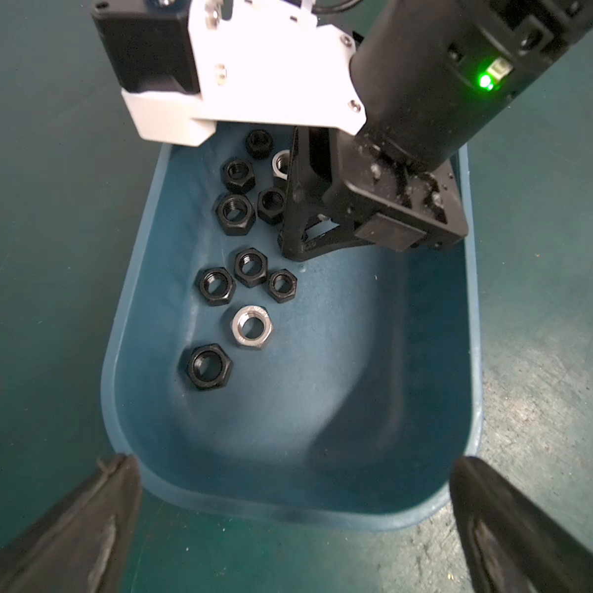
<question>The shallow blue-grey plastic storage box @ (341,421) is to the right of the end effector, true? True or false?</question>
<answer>true</answer>
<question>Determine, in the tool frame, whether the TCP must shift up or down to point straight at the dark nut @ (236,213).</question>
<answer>To aim directly at the dark nut @ (236,213), the end effector must shift, in its own frame, up.</answer>
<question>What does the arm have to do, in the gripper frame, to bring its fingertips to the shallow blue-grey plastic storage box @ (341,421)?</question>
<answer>Go 2.7 cm right, 6.5 cm down and 7.8 cm forward.</answer>
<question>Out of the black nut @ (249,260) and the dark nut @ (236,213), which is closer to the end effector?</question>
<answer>The black nut, it's closer.</answer>
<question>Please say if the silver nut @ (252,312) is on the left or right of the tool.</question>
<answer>The answer is left.</answer>
